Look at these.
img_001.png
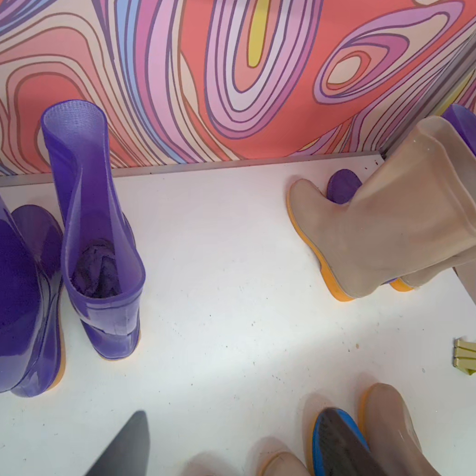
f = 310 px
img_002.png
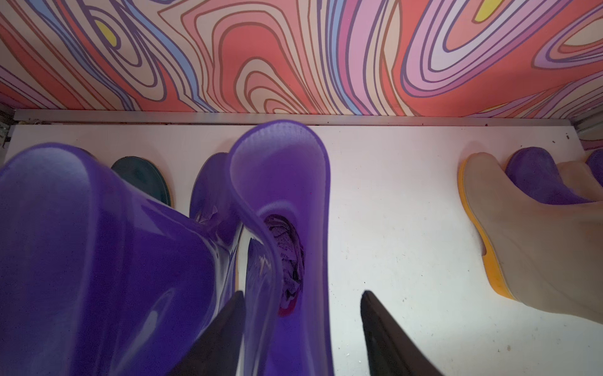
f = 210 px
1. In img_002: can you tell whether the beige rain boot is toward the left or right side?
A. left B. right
B
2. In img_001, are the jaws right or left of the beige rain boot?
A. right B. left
B
